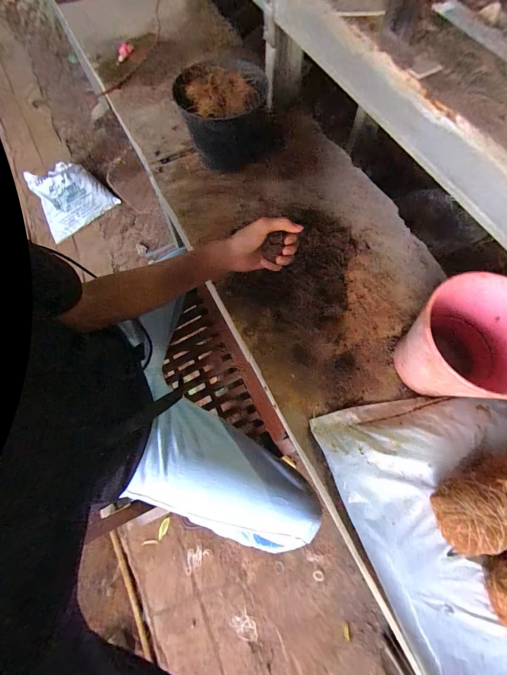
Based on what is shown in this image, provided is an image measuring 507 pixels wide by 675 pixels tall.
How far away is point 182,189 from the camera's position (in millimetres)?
621

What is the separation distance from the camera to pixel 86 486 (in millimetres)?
404

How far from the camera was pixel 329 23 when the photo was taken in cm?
42.2

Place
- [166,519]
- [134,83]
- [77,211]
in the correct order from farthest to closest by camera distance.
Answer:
[77,211] → [166,519] → [134,83]

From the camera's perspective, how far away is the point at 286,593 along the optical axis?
850 mm

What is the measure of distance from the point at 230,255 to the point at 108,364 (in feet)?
0.895

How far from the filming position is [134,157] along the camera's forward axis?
1.511 m

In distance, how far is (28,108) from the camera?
1.826 metres

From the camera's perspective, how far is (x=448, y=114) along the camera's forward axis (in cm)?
34.3

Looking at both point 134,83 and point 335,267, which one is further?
point 134,83

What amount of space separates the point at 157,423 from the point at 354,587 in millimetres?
787

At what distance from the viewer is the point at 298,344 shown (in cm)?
49.7

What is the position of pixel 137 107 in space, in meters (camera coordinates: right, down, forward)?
(-0.293, -0.581, 0.745)

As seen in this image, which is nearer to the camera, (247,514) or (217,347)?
(247,514)

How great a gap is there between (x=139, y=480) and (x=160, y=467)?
37 millimetres

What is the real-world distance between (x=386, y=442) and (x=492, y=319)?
225 millimetres

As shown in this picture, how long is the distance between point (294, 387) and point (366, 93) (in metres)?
0.438

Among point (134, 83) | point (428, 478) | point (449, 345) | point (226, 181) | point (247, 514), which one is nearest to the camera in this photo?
point (428, 478)

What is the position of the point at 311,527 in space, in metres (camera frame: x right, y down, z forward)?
(0.105, 0.346, 0.537)

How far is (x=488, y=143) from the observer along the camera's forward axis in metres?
0.318

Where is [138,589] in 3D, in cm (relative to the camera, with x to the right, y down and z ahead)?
(-36.6, 80.1, 93.9)

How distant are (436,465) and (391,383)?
0.132 metres

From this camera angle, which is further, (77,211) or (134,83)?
(77,211)
